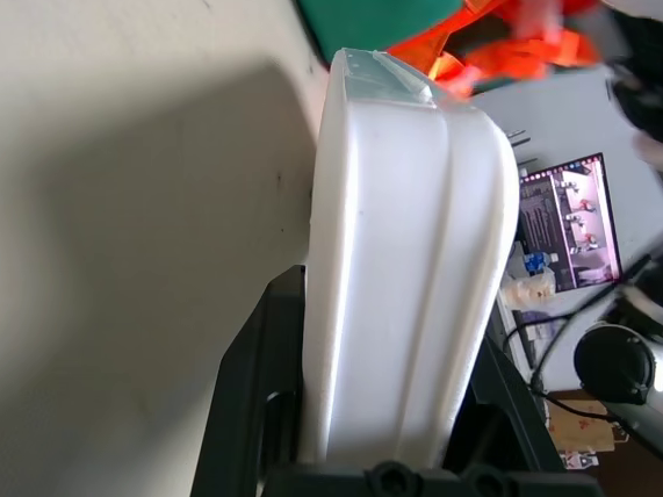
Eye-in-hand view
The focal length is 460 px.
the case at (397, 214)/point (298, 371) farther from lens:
point (298, 371)
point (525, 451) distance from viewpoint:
7.5 centimeters
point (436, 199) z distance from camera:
6.4 centimeters
